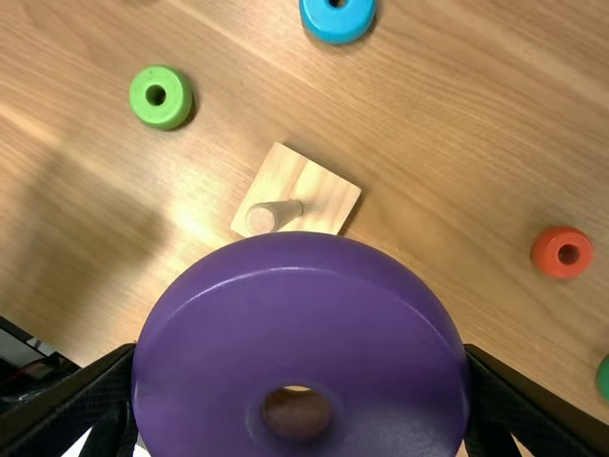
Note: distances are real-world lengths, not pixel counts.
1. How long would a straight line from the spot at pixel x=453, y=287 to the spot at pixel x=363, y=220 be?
0.101 m.
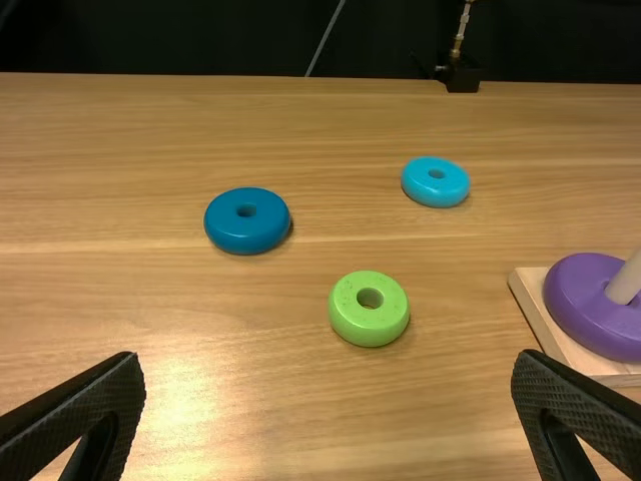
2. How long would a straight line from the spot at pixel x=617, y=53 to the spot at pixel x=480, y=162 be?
0.520 m.
